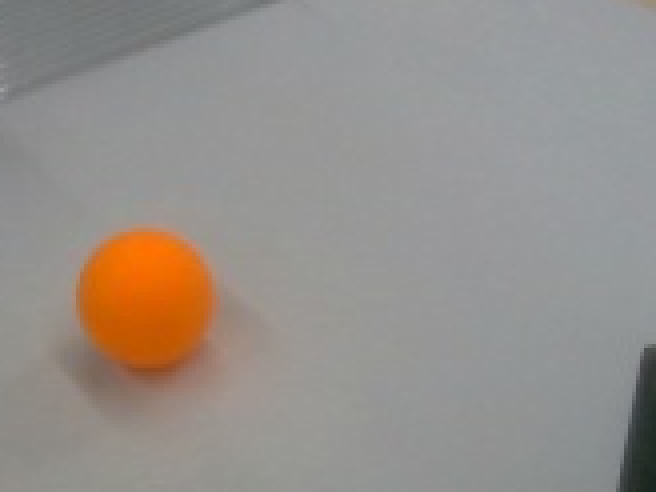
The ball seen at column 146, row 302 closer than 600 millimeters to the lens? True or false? true
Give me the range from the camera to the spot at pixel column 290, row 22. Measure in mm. Roughly 441 millimeters from the viewpoint.
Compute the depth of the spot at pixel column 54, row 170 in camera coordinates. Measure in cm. I'd estimate 33.9 centimeters.
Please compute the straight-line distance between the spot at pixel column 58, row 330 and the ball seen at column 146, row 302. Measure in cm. About 5.2 centimeters apart.
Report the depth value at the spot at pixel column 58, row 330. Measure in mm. Its depth is about 271 millimeters.
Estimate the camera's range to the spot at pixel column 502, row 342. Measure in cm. Estimated at 27.7 centimeters.
